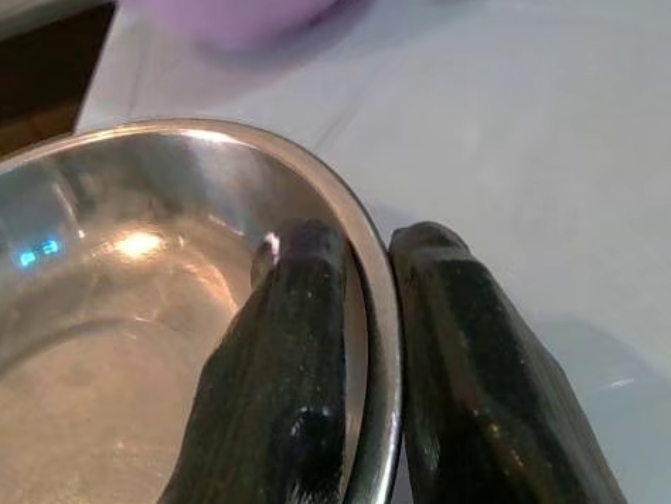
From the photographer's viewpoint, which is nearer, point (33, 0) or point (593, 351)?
point (593, 351)

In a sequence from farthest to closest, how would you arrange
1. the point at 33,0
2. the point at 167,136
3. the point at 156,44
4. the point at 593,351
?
the point at 33,0, the point at 156,44, the point at 167,136, the point at 593,351

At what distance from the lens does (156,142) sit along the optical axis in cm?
15.1

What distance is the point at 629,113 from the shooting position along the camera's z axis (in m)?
0.161

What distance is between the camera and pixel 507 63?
0.618ft

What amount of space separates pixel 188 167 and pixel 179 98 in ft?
0.345

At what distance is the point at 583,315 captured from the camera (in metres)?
0.127

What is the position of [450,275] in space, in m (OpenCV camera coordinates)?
(0.015, 0.003, 0.076)

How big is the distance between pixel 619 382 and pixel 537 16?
0.137 metres

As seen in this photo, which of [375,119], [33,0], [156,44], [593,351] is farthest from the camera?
[33,0]

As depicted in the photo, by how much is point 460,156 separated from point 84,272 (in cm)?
11.5

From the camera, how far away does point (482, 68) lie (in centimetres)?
19.0

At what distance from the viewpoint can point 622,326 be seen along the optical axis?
124 millimetres

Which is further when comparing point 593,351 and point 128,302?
point 128,302

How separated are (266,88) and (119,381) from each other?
5.13 inches

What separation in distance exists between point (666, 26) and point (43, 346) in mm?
207

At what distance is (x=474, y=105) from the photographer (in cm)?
18.0

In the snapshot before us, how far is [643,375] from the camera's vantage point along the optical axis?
0.116 metres

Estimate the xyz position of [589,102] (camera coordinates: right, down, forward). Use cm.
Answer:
(7.4, -4.4, 16.8)

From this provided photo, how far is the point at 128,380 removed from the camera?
0.143 m

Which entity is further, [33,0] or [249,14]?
[33,0]

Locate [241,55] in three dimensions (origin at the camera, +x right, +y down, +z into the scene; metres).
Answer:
(-0.042, -0.088, 0.253)
